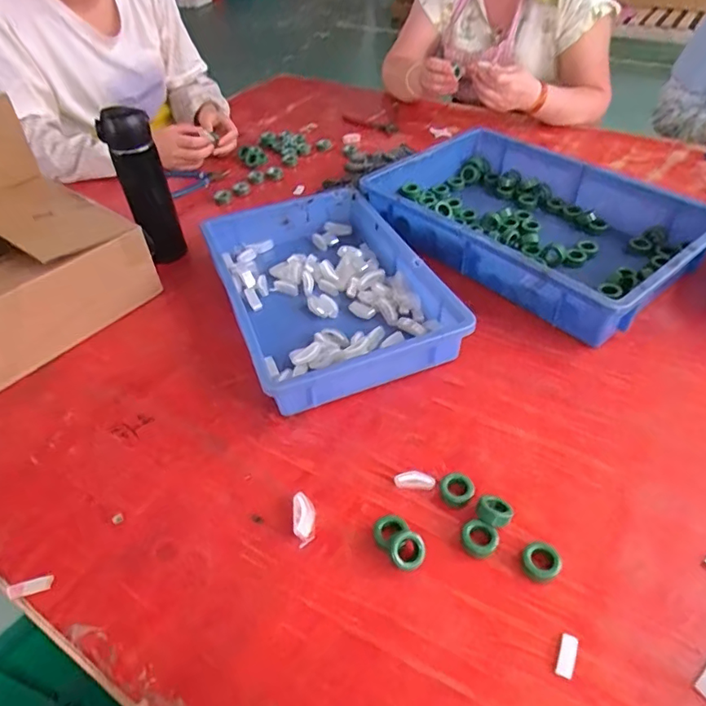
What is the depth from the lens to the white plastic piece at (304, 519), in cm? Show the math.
Opposite edges: (302, 492), (302, 547)
True span across the view ≈ 5.0 cm
Span in pixels = 547 − 492 = 55 px
Focal length ≈ 520 px
Depth = focal length × true span / span in pixels = 520 × 5.0 / 55 = 47.3 cm
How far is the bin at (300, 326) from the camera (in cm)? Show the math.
Opposite edges: (259, 385), (472, 312)
True span across the view ≈ 29.5 cm
Span in pixels = √((472 − 259)² + (385 − 312)²) = 225 px
Depth = focal length × true span / span in pixels = 520 × 29.5 / 225 = 68.2 cm
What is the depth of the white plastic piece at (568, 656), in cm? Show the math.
Opposite edges: (571, 634), (563, 678)
True span across the view ≈ 3.3 cm
Span in pixels = √((571 − 563)² + (678 − 634)²) = 45 px
Depth = focal length × true span / span in pixels = 520 × 3.3 / 45 = 38.1 cm
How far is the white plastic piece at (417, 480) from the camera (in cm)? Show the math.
Opposite edges: (393, 478), (436, 481)
True span across the view ≈ 4.1 cm
Span in pixels = √((436 − 393)² + (481 − 478)²) = 43 px
Depth = focal length × true span / span in pixels = 520 × 4.1 / 43 = 49.6 cm
